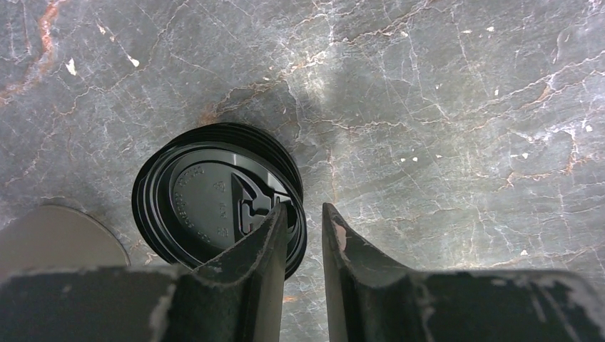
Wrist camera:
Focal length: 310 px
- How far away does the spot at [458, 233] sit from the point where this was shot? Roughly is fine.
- 21 cm
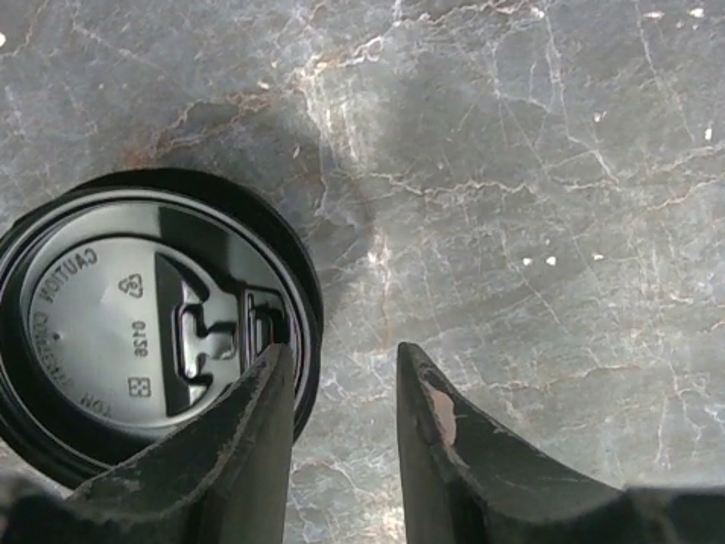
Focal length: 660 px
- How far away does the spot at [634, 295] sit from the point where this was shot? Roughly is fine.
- 21 cm
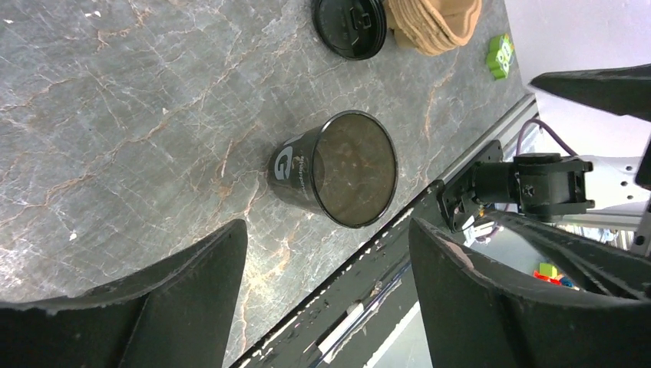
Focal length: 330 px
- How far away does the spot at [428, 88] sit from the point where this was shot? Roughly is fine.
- 46 cm
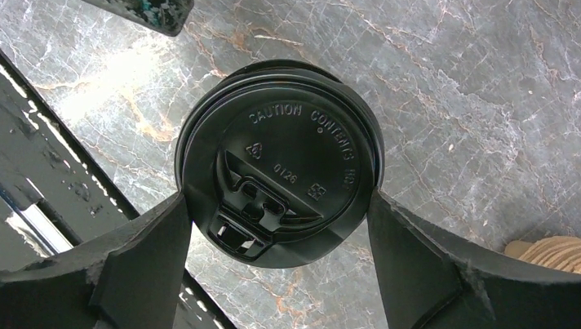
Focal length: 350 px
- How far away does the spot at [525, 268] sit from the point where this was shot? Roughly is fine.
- 7 cm
